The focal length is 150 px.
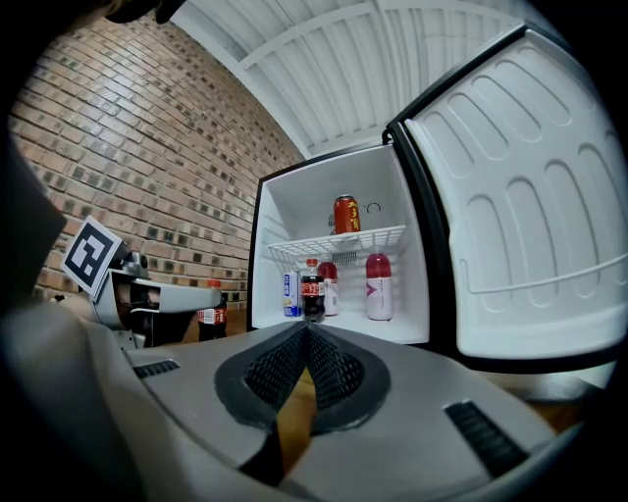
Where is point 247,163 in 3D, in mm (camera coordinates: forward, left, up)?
(875, 448, 574)

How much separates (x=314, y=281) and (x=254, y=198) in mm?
812

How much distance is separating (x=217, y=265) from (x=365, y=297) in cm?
68.4

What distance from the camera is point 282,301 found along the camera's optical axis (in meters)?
0.430

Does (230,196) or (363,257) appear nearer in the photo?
(363,257)

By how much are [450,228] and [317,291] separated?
0.289 meters

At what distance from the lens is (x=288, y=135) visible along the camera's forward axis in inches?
54.11

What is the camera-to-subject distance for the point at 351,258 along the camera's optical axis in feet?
1.564

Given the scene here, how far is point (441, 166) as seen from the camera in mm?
166

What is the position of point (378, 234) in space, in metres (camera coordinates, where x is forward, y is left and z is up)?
(0.327, -0.149, 0.031)

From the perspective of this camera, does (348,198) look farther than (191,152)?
No

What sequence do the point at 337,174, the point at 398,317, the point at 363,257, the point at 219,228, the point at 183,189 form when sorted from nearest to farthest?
the point at 398,317
the point at 337,174
the point at 363,257
the point at 183,189
the point at 219,228

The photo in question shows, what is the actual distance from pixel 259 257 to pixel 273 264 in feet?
0.180

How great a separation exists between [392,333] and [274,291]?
1.034ft

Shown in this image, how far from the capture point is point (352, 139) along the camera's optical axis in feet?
5.655

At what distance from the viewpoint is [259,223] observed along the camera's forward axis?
397 millimetres

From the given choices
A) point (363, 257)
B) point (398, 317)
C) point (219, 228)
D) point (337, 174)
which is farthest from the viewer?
point (219, 228)

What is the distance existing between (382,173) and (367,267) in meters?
0.264

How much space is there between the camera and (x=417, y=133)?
0.190 m

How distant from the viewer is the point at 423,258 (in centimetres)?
22.4

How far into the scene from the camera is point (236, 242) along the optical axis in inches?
30.81

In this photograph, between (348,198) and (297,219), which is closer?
(348,198)

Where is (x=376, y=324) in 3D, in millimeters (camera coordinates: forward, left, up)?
(305, -143, -176)
